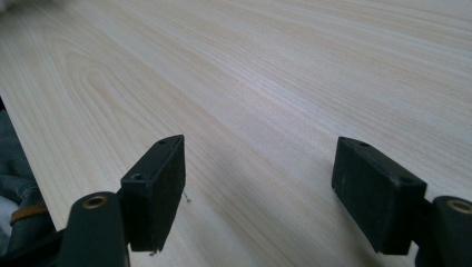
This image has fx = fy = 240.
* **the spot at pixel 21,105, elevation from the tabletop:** 0 mm
